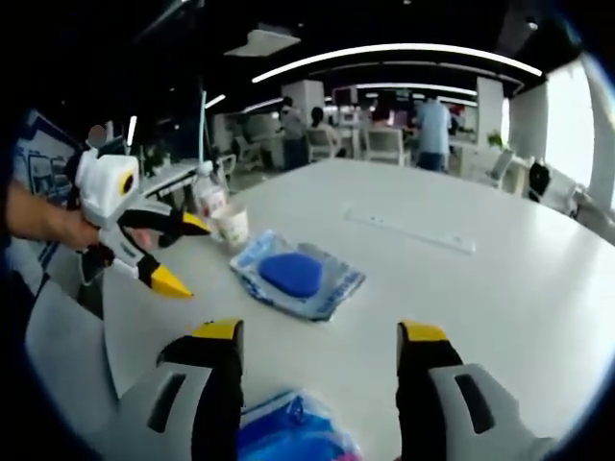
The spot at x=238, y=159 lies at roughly four thousand one hundred nine millimetres from the camera.
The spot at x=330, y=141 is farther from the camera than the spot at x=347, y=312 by two thousand five hundred twenty-nine millimetres.
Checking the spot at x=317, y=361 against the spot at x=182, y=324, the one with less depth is the spot at x=317, y=361.
